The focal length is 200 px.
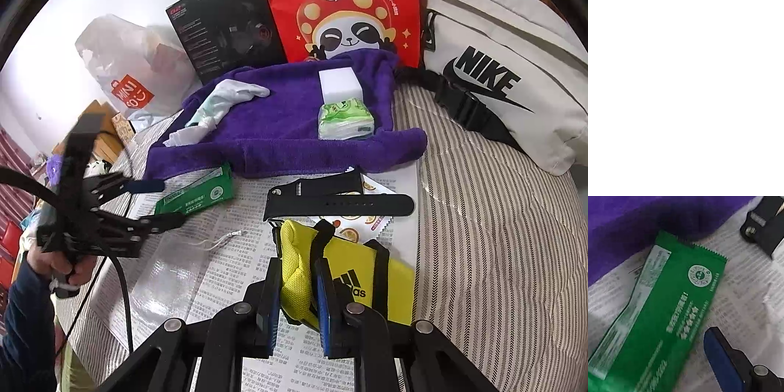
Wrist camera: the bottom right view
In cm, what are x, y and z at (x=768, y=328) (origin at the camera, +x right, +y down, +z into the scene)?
(6.2, 2.6, 14.1)

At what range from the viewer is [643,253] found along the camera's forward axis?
5.82 inches

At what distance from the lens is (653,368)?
11.8 cm

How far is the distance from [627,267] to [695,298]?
54 millimetres

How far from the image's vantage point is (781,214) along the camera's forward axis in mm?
187

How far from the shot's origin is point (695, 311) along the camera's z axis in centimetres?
13.4

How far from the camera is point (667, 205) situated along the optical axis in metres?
0.127

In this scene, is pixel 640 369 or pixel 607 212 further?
pixel 607 212

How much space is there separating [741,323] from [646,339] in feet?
0.220

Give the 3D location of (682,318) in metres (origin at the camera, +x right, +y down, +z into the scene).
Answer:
(-0.002, 0.016, 0.131)

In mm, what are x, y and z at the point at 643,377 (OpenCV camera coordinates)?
(-24, 51, 115)

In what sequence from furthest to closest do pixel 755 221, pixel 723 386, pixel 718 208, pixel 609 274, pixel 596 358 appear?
1. pixel 755 221
2. pixel 718 208
3. pixel 609 274
4. pixel 596 358
5. pixel 723 386

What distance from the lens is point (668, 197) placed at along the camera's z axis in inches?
5.00

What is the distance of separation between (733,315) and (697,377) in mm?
49

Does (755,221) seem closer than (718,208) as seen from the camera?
No

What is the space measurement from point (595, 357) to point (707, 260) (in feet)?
0.338

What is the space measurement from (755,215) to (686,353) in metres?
0.143

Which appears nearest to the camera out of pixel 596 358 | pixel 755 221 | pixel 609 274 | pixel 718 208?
pixel 596 358

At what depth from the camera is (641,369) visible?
0.116 metres

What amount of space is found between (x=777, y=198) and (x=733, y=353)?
0.620 ft

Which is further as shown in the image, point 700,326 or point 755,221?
point 755,221

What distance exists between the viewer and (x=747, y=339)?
0.136 m

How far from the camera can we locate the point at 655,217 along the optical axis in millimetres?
126
